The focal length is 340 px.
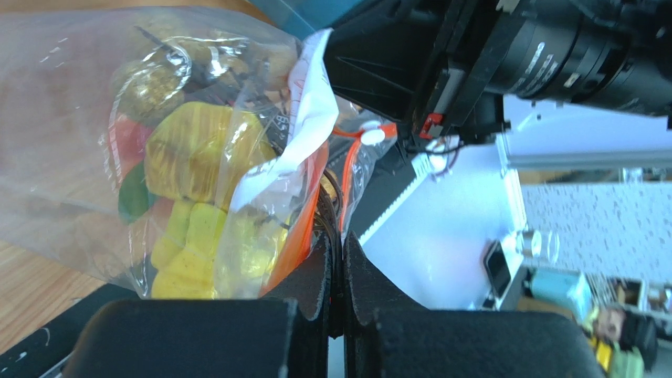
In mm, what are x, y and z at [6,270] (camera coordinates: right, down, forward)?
(-240, 56, 242)

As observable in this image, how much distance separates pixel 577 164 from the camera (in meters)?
0.752

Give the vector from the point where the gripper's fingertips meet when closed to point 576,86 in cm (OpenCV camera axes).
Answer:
(11.2, -6.9, 1.0)

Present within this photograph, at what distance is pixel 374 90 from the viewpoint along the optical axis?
0.640 ft

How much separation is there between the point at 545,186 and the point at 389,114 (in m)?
2.523

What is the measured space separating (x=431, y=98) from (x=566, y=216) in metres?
2.610

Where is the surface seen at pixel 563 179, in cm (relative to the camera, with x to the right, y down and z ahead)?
(152.9, -9.0, 232.4)

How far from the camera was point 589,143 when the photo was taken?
72.7 centimetres

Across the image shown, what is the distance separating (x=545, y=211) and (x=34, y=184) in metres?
2.713

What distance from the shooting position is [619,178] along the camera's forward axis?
2070mm

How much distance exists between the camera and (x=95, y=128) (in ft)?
0.842

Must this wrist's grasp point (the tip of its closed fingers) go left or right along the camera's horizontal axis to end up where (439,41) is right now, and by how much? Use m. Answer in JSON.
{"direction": "right", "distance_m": 0.045}

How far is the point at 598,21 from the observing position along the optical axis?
14.4 cm

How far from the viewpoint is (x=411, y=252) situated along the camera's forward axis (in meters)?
0.584

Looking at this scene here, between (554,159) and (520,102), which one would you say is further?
(554,159)

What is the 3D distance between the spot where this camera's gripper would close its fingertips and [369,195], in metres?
0.354

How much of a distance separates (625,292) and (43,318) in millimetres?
4810

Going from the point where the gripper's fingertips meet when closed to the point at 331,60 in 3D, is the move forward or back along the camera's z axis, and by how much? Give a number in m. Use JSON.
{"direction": "forward", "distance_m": 0.035}

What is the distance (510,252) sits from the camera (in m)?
0.875

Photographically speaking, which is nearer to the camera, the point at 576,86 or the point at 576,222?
the point at 576,86

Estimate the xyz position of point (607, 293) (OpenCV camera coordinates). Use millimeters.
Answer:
(2878, 1090, 3638)

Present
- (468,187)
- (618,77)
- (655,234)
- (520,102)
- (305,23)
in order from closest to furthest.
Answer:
(618,77), (305,23), (520,102), (468,187), (655,234)

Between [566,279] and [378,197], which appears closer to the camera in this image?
[378,197]

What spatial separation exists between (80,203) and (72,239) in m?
0.029

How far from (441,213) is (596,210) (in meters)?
2.096

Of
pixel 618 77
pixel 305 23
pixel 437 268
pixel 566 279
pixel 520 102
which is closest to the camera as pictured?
pixel 618 77

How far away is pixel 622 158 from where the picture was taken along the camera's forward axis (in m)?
0.696
